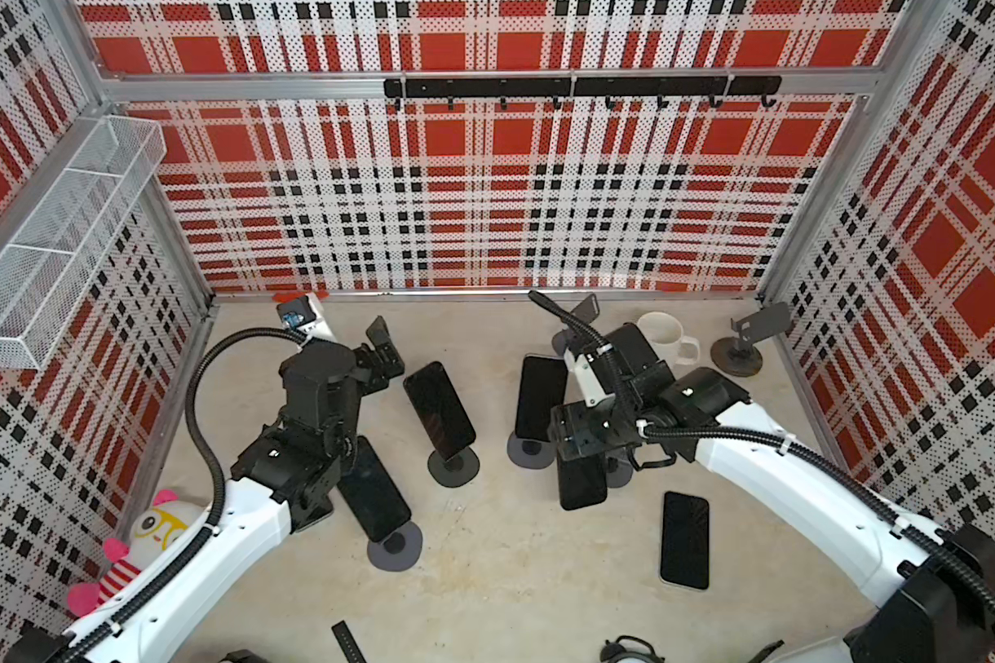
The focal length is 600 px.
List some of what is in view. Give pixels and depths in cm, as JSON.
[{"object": "white wire mesh basket", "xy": [14, 316], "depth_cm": 69.4}, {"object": "black hook rail", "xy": [713, 87], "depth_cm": 89.6}]
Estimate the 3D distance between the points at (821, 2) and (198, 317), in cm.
121.7
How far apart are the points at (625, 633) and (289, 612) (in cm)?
47.1
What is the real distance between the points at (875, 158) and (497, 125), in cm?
60.9
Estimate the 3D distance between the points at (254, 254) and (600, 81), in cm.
72.1
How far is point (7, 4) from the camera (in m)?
0.752
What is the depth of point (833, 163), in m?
1.018
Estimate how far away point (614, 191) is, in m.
1.110
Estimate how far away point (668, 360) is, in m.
1.085
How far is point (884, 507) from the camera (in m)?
0.459
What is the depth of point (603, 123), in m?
0.993
